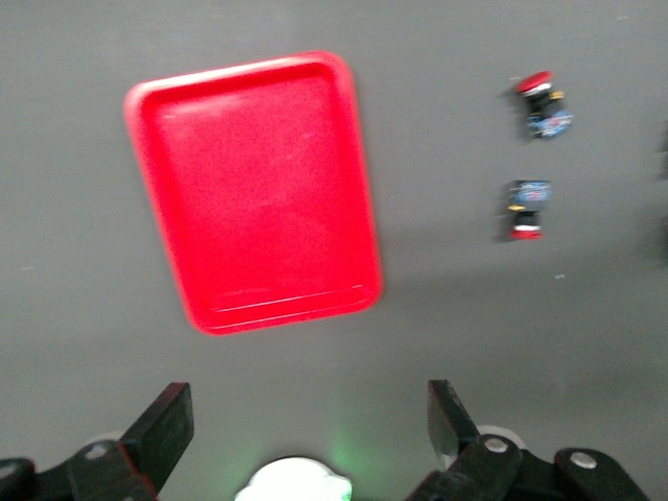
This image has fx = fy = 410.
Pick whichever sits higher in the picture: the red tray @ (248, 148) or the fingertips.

The red tray @ (248, 148) is higher in the picture.

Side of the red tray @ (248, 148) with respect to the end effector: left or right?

Left, no doubt.

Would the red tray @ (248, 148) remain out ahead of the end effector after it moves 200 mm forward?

Yep.

